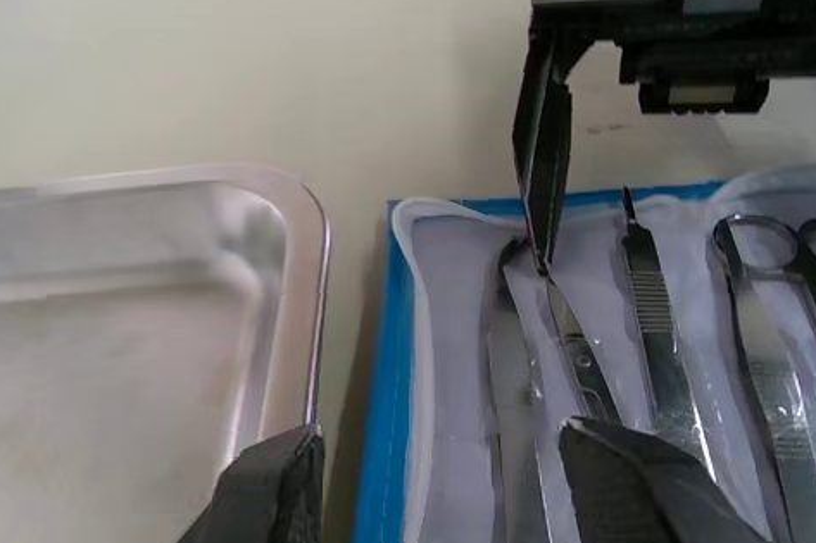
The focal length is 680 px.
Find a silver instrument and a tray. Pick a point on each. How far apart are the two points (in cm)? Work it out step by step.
Silver instrument: pixel (518, 392), depth ≈ 16.8 cm
Tray: pixel (57, 354), depth ≈ 21.3 cm
Difference across the image ≈ 13.7 cm
Depth difference = 21.3 - 16.8 = 4.5 cm
Distance = sqrt(difference across the image^2 + depth difference^2) = sqrt(13.7^2 + 4.5^2) = 14.4 cm
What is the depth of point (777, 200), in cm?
19.7
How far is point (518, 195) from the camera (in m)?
0.222
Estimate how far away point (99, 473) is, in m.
0.178
